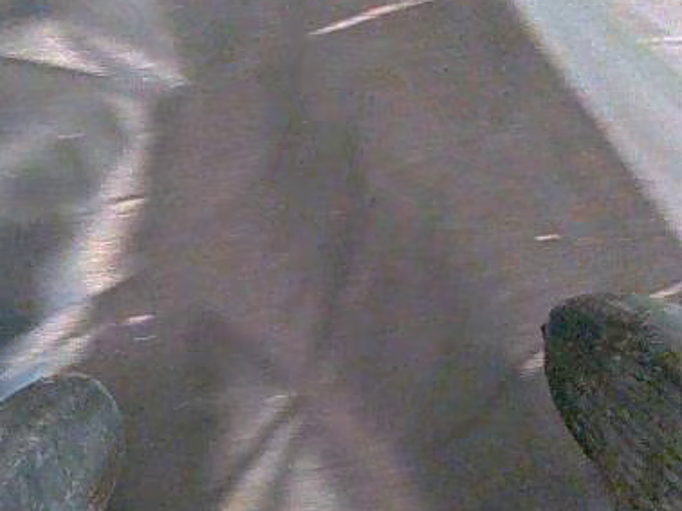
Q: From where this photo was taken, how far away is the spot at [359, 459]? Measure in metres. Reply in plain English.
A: Approximately 0.138 m.
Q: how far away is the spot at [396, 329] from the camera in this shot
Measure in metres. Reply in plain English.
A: About 0.155 m.
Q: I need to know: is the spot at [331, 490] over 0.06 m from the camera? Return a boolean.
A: true
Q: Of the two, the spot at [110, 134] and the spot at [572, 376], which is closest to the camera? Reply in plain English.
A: I'd say the spot at [572, 376].
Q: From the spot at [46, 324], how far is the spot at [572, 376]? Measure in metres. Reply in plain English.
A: Best guess: 0.102 m.
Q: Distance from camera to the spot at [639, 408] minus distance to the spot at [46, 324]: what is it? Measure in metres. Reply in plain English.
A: I'd say -0.062 m.
